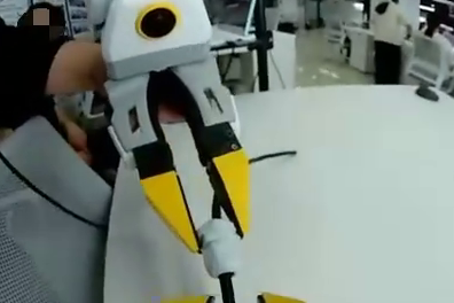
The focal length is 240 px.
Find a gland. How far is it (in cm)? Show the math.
Position in the image: (218, 245)
Edges: (200, 252), (241, 242)
Apparent size = √((241 - 200)² + (252 - 242)²) = 42 px
True size ≈ 2.3 cm
Distance = focal length · true size / apparent size = 240 · 2.3 / 42 = 13.1 cm
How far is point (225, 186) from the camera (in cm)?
14.5
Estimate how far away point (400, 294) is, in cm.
17.5
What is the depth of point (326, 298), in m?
0.192
